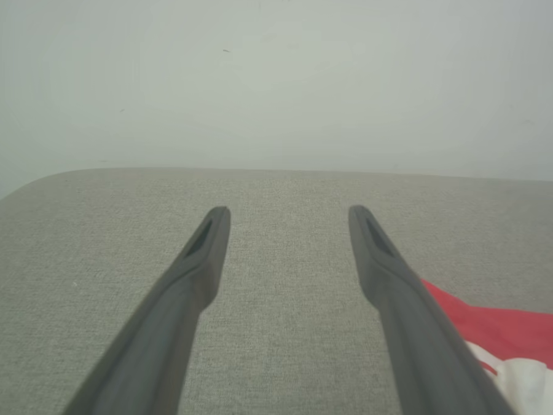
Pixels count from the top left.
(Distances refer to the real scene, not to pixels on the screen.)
- distance point (x=172, y=287) to point (x=127, y=199): 0.35 m
- point (x=509, y=277) camera distance: 0.27 m
- foreground pick, point (x=127, y=199) vs point (x=172, y=287): point (x=172, y=287)
- farther target (point (x=76, y=315), point (x=58, y=107)): point (x=58, y=107)
- point (x=334, y=360) observed depth: 0.21 m
- distance from camera to point (x=521, y=308): 0.24 m
- point (x=334, y=360) to point (x=58, y=107) straight line: 0.68 m
